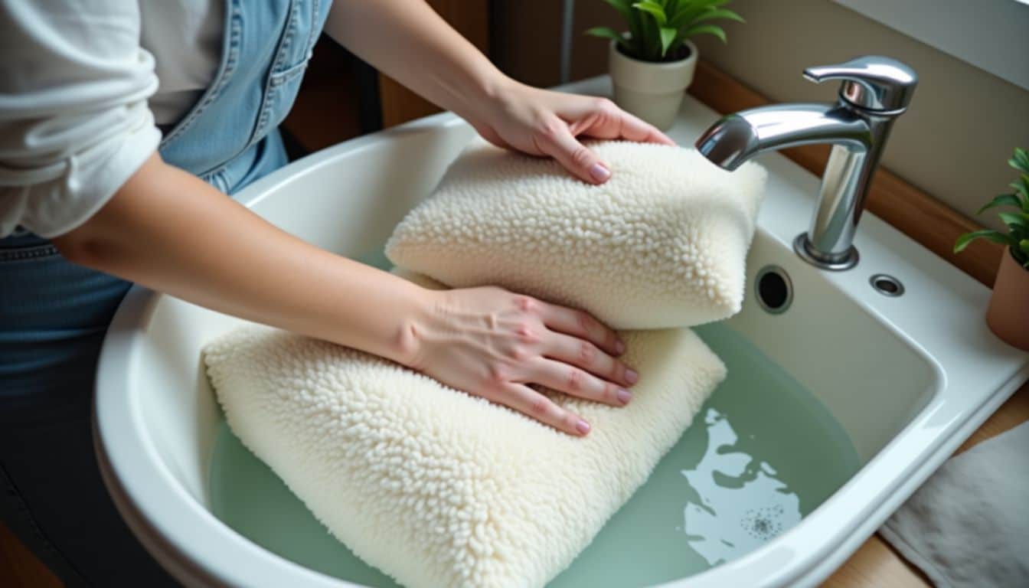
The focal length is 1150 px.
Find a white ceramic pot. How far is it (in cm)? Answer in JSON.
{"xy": [651, 84], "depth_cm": 108.1}
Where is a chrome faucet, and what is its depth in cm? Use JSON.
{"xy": [824, 125], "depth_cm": 86.6}
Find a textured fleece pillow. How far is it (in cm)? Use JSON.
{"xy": [592, 230], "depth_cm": 88.5}
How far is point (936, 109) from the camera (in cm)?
96.1
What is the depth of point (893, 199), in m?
1.012
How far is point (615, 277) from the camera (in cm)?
88.0
